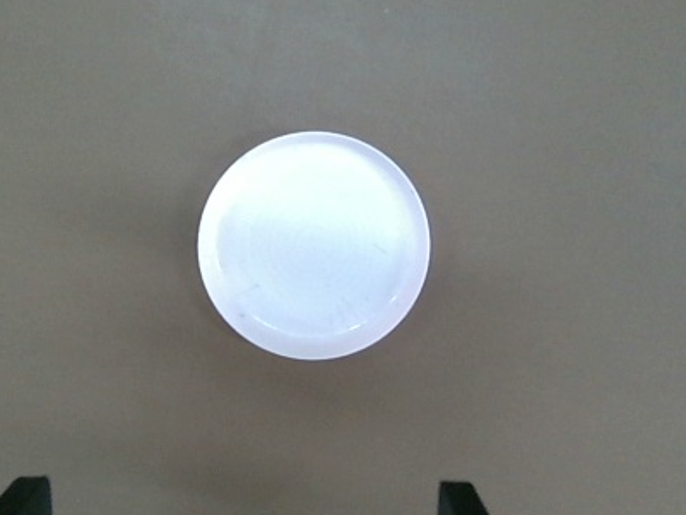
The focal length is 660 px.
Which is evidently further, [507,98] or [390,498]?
[390,498]

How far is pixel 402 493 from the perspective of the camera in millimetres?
597

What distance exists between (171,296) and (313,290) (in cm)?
11.9

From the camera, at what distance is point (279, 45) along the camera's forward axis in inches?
20.31

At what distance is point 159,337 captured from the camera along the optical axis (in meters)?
0.55

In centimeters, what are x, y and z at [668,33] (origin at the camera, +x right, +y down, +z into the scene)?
(25.5, -17.7, 53.7)

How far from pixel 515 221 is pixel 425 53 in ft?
0.51

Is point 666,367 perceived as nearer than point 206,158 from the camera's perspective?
No

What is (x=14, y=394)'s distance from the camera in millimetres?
554

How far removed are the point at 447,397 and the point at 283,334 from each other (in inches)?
6.06

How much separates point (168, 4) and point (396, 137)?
8.13 inches

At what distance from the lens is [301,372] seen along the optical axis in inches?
22.41

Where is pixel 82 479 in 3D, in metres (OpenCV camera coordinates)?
(-0.232, 0.199, 0.574)

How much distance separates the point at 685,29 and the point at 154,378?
517mm

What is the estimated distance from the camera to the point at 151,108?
0.52m

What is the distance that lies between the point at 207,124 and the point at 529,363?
1.110ft

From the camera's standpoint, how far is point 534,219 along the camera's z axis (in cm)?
55.8

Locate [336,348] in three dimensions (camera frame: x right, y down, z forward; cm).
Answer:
(-0.7, 7.6, 55.9)

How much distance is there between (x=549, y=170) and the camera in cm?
55.1

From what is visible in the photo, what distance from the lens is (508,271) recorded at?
56.5 cm

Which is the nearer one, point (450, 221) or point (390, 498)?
point (450, 221)
